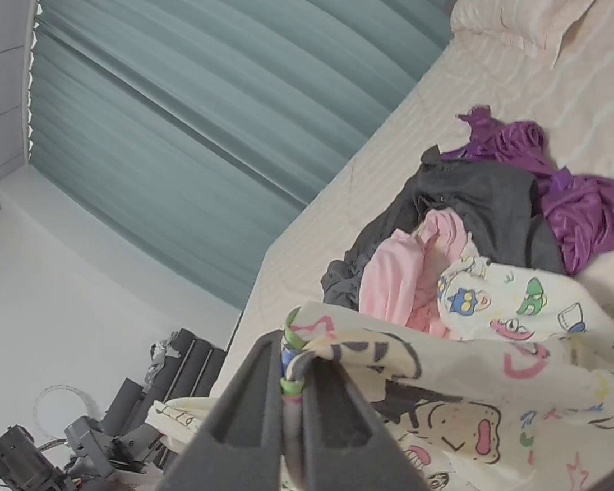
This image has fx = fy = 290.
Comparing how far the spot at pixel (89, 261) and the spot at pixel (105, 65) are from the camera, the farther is the spot at pixel (89, 261).
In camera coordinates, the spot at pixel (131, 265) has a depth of 2.54 m.
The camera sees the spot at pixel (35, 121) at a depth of 1.85 m.
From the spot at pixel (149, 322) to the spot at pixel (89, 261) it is 0.83 m.
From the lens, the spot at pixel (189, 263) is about 2.67 m away.
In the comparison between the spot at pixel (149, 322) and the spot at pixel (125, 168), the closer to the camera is the spot at pixel (125, 168).
